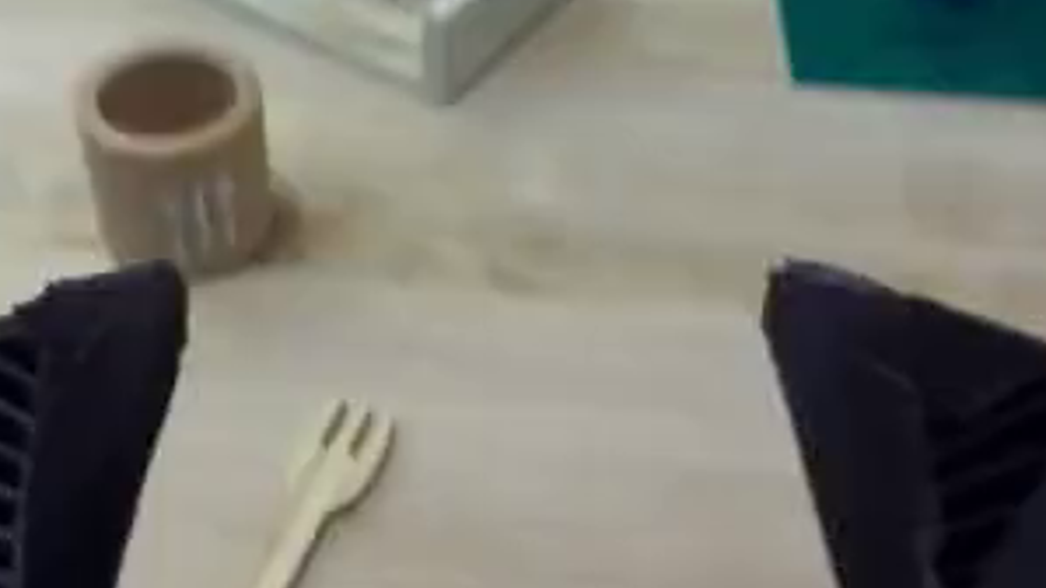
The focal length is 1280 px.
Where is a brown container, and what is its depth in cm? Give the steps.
Location: (169, 159)
Edge pixels: (157, 45), (199, 276)
Size in the image = sqrt((199 - 157)^2 + (276 - 45)^2) = 235 px
True size: about 7.8 cm
Distance = focal length * true size / size in the image = 1280 * 7.8 / 235 = 42.5 cm
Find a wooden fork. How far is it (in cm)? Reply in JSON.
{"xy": [306, 516], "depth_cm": 36.3}
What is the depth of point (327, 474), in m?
0.37
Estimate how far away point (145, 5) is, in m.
0.54
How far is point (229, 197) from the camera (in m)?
0.41
